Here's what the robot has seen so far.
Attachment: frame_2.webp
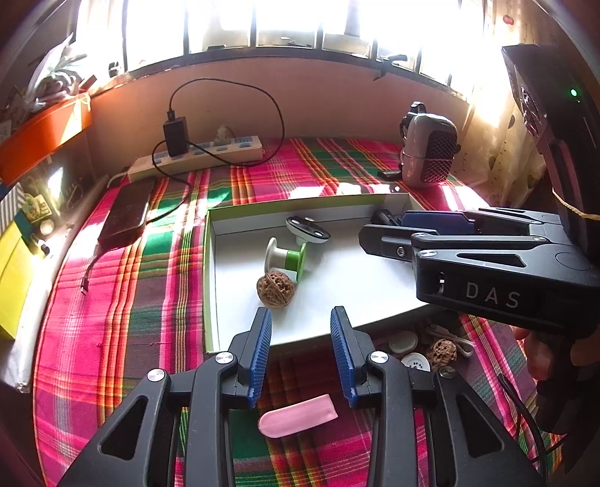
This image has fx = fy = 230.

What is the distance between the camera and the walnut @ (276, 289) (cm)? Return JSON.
{"estimate_cm": 17.1}
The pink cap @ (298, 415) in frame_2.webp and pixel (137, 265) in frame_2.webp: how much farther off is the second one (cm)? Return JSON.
{"estimate_cm": 9.4}
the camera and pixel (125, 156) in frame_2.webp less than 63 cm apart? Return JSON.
{"estimate": true}
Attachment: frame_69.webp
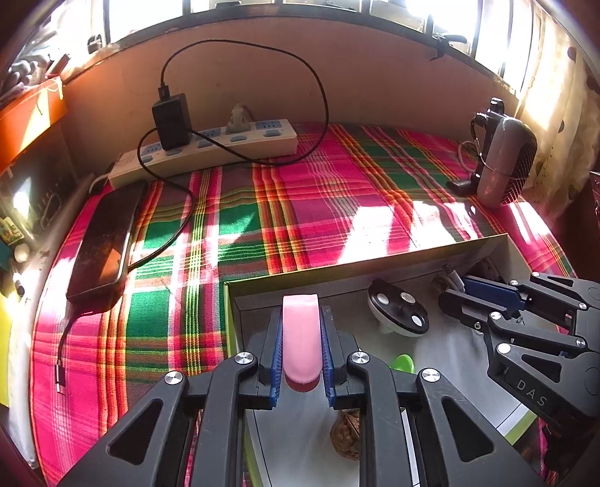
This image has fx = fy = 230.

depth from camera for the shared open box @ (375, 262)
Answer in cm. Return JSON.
{"estimate_cm": 13.0}
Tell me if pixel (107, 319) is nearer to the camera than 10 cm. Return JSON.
{"estimate": false}
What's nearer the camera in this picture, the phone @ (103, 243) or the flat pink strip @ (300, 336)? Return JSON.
{"estimate": "flat pink strip"}
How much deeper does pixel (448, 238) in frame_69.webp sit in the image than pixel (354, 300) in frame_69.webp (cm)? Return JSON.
{"estimate_cm": 4.5}
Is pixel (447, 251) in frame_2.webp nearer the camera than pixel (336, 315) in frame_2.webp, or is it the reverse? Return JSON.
{"estimate": "pixel (447, 251) in frame_2.webp"}
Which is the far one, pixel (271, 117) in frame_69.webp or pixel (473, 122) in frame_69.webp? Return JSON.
{"estimate": "pixel (271, 117) in frame_69.webp"}
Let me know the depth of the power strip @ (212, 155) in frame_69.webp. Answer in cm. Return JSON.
{"estimate_cm": 24.2}
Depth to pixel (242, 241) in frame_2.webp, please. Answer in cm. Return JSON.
{"estimate_cm": 23.5}
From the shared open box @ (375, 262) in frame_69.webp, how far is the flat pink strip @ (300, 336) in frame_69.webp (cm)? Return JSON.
{"estimate_cm": 6.2}
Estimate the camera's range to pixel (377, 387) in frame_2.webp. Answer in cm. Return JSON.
{"estimate_cm": 6.6}
